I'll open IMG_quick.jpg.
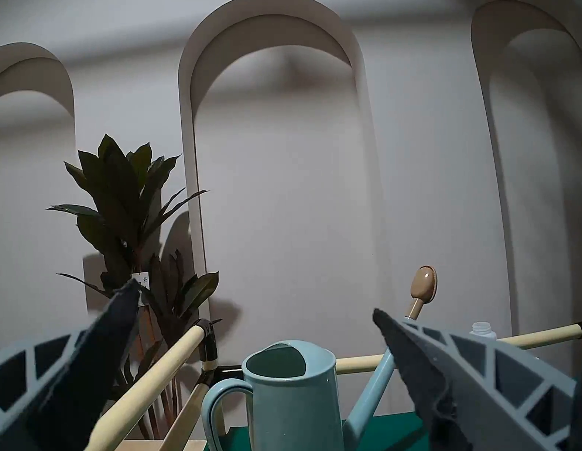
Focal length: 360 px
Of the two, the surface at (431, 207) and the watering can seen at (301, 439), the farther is the surface at (431, 207).
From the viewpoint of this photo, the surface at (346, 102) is 5.6 feet away.
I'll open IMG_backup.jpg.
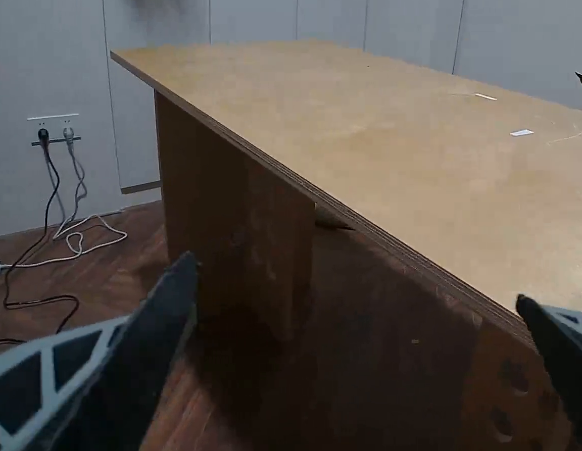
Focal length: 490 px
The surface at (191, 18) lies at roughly 6.2 feet from the camera.
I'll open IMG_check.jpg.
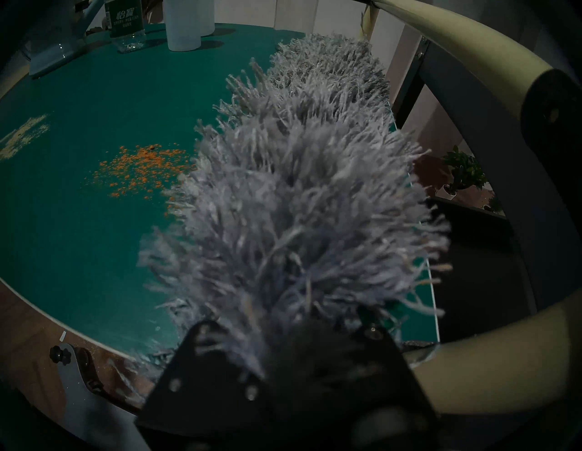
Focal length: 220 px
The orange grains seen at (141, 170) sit 0.5 feet from the camera.
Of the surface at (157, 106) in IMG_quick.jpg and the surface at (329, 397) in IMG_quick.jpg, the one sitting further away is the surface at (157, 106) in IMG_quick.jpg.
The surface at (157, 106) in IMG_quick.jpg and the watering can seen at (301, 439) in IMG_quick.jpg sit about 4.8 feet from each other.
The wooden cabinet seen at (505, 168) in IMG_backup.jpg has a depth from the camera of 1.7 feet.
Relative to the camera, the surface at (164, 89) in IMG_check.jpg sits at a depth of 0.7 feet.
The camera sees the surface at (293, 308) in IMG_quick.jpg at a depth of 5.4 feet.
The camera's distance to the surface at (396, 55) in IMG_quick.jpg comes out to 5.0 feet.
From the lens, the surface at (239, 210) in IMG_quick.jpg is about 5.5 feet away.
